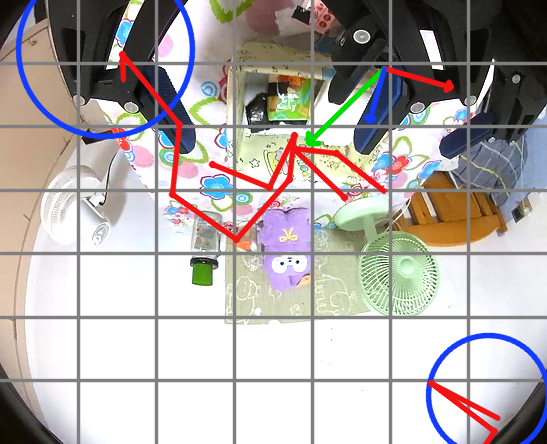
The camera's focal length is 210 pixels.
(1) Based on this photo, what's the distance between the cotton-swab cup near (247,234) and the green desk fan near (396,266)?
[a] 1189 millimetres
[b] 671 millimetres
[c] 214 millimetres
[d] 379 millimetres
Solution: d
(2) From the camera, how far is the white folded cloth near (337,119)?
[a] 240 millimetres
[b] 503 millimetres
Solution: a
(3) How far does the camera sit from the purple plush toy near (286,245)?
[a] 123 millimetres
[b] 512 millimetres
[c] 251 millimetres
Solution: b
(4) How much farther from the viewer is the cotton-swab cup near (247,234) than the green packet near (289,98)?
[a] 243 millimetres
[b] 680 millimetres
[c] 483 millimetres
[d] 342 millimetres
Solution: d
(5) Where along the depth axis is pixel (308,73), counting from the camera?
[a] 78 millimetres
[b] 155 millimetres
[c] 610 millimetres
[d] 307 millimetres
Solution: b
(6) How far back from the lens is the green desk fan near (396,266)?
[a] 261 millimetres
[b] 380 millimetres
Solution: b
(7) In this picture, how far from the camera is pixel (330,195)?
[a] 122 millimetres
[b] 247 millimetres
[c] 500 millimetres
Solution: c
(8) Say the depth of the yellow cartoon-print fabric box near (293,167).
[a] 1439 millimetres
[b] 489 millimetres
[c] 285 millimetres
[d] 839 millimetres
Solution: c
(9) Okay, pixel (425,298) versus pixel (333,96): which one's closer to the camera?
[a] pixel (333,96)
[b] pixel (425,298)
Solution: a
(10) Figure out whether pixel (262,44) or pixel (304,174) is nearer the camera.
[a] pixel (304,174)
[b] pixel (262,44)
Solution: b
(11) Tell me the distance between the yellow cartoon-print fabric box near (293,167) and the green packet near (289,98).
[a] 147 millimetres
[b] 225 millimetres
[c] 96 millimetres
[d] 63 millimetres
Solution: c
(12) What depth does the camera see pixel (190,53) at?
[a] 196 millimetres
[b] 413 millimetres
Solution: a
